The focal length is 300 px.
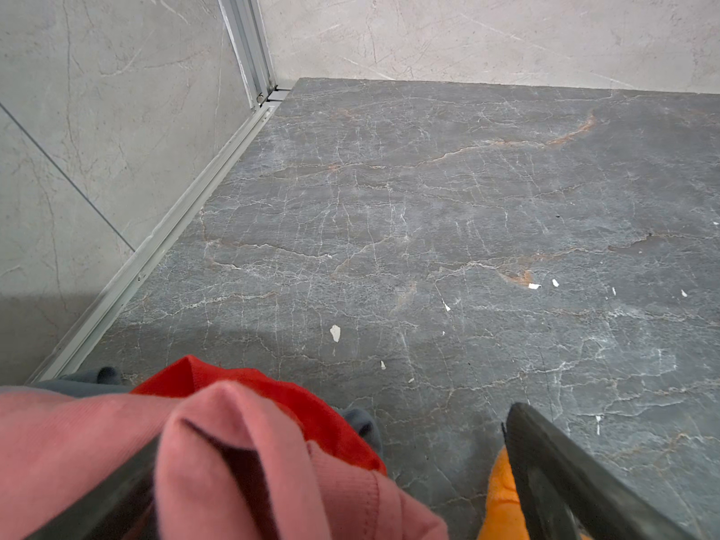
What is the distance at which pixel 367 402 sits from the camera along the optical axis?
165 millimetres

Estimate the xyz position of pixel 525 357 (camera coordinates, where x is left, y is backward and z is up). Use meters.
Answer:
(-0.094, -0.174, -0.046)

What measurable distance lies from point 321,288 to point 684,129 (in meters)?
0.38

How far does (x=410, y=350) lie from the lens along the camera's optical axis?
18.1 centimetres

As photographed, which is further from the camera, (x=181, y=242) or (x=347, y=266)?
(x=181, y=242)

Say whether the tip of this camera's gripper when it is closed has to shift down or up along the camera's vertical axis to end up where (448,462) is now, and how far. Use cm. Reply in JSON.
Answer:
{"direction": "down", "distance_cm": 3.8}

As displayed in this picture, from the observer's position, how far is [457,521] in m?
0.14

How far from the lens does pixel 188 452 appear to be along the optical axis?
0.212 feet

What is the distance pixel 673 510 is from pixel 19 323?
0.39 meters

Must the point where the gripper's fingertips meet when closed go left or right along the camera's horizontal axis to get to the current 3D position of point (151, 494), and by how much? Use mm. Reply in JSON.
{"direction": "left", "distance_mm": 45}

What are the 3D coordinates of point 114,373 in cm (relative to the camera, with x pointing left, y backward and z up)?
(14.4, -17.9, -5.7)

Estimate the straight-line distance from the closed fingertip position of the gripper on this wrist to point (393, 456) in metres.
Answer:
0.07

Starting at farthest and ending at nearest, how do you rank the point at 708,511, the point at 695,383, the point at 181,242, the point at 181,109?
1. the point at 181,109
2. the point at 181,242
3. the point at 695,383
4. the point at 708,511

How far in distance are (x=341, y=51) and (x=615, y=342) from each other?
42.6 centimetres

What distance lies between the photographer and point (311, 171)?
0.29 m

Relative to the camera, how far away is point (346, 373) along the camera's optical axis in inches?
6.89

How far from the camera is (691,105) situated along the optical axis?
0.32 meters

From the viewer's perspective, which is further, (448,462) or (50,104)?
(50,104)

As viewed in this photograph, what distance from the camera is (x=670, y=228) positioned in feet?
0.72

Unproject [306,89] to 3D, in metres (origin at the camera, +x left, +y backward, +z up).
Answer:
(0.074, -0.414, 0.236)

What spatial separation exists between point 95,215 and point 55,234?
0.03 metres

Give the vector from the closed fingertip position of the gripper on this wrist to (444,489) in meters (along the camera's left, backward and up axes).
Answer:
(-0.040, -0.046, -0.046)

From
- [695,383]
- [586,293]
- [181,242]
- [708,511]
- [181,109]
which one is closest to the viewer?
[708,511]

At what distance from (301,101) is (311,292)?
0.953 feet

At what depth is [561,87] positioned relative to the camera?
1.199ft

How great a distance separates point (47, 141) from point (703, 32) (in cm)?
60.8
